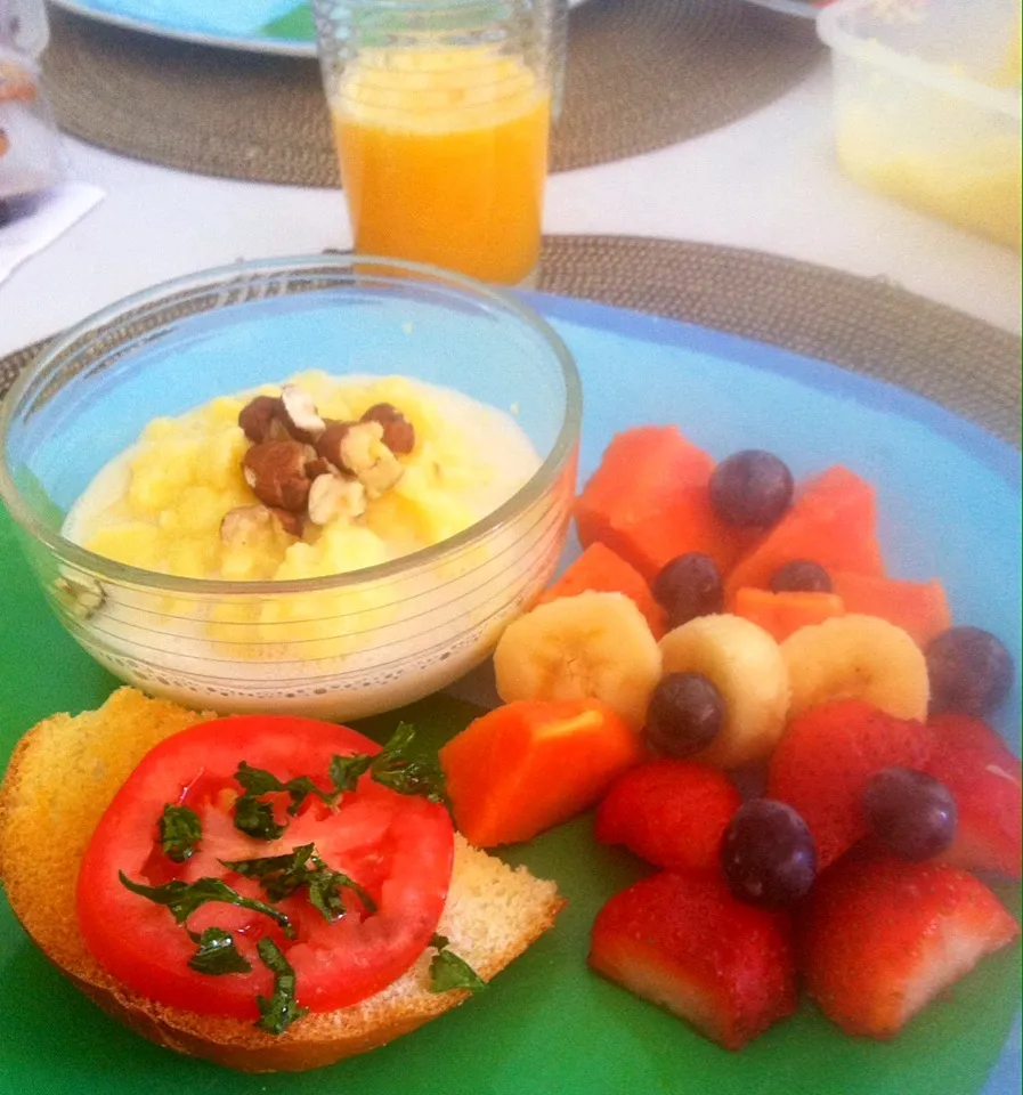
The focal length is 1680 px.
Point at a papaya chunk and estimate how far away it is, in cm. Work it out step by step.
Pixel: (534, 768)
Edges: (452, 800), (630, 727)
Apparent span = √((630 - 452)² + (800 - 727)²) = 192 px
True span ≈ 4.0 cm
Depth = focal length × true span / apparent span = 1680 × 4.0 / 192 = 35.0 cm
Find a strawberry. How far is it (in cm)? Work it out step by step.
Pixel: (893, 939)
Edges: (804, 973), (996, 898)
Apparent span = √((996 - 804)² + (973 - 898)²) = 206 px
True span ≈ 3.9 cm
Depth = focal length × true span / apparent span = 1680 × 3.9 / 206 = 31.8 cm
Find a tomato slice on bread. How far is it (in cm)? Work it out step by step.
Pixel: (337, 835)
Edges: (80, 876), (449, 862)
Apparent span = √((449 - 80)² + (876 - 862)²) = 369 px
True span ≈ 7.0 cm
Depth = focal length × true span / apparent span = 1680 × 7.0 / 369 = 31.9 cm
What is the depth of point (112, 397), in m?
0.432
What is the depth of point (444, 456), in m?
0.402
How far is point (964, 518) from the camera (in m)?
0.391
